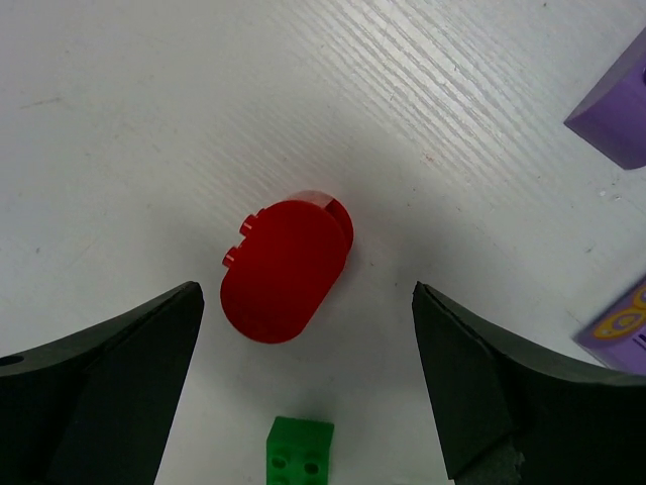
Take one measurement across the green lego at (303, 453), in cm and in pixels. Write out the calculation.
Real size ≈ 3.1 cm
Edges: (267, 449), (329, 456)
Size in pixels = √((329 - 267)² + (456 - 449)²) = 62 px
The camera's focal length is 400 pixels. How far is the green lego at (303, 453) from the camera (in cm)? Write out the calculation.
Distance from the camera = focal length × real size / size in pixels = 400 × 3.1 / 62 = 20.0 cm
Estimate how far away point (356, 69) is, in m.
0.162
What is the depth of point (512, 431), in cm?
7.3
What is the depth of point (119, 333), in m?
0.094
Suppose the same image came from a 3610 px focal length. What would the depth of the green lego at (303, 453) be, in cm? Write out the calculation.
Distance from the camera = focal length × real size / size in pixels = 3610 × 3.1 / 62 = 180.5 cm
